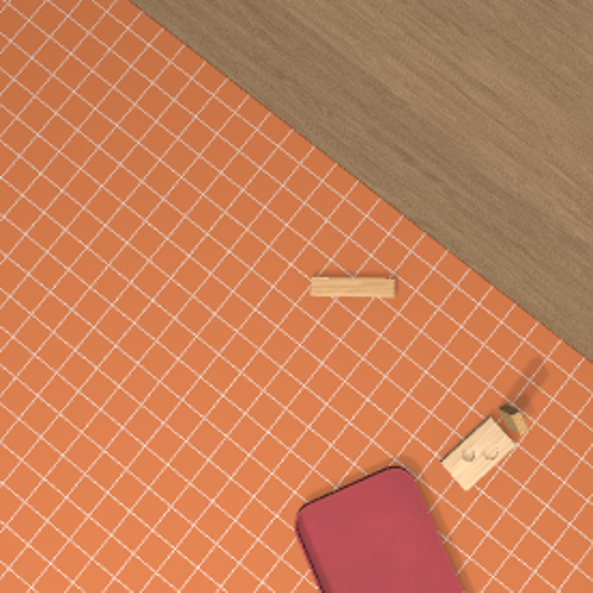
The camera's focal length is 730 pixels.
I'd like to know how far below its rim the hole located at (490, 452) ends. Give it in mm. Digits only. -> 5
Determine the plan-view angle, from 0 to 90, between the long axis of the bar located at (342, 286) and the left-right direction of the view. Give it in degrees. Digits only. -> 1
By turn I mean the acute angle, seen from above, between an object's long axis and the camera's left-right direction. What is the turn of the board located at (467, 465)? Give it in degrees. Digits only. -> 41
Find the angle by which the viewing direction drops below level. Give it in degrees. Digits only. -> 85
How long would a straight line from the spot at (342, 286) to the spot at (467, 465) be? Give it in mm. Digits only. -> 252
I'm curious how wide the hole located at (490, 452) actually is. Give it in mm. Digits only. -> 18
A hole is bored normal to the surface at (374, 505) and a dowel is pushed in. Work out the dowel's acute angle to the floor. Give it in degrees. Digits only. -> 90
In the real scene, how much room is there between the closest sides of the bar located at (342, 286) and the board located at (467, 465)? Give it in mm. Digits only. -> 178
